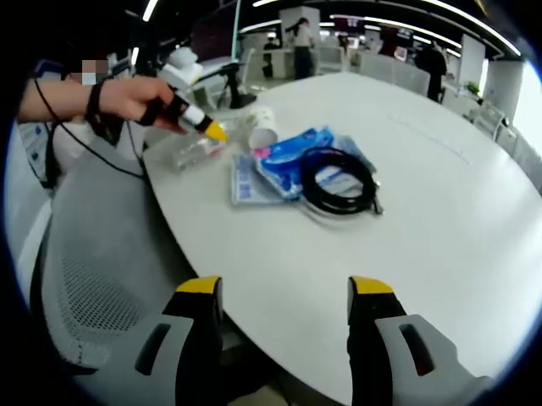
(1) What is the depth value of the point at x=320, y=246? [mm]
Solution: 192 mm
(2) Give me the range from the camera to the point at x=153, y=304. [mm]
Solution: 158 mm
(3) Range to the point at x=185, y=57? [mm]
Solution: 195 mm
